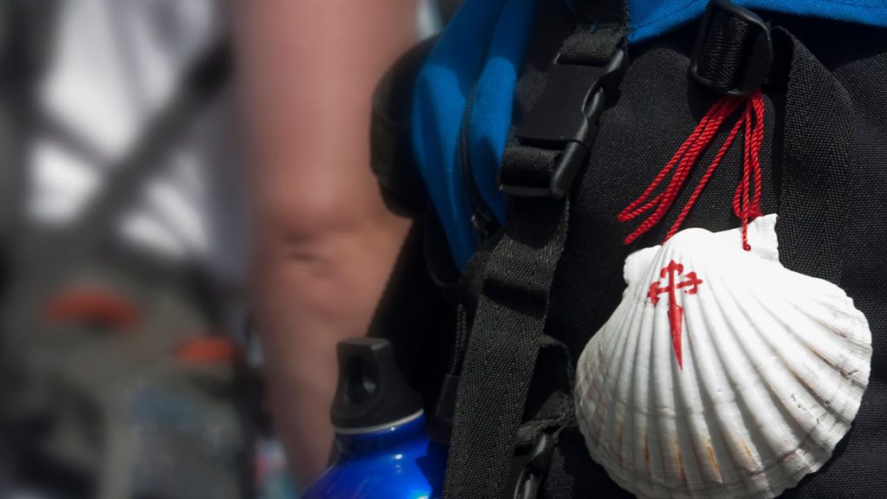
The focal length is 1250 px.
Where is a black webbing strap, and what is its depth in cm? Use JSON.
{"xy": [503, 348], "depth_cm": 50.2}
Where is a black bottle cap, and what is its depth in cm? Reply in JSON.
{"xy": [371, 386], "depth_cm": 54.5}
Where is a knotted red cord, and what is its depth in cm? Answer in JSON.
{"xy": [689, 158], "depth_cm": 47.1}
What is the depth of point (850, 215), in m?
0.459
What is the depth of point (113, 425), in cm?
66.5
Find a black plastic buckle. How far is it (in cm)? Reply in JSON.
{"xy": [563, 125], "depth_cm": 48.9}
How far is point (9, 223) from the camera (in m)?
0.584
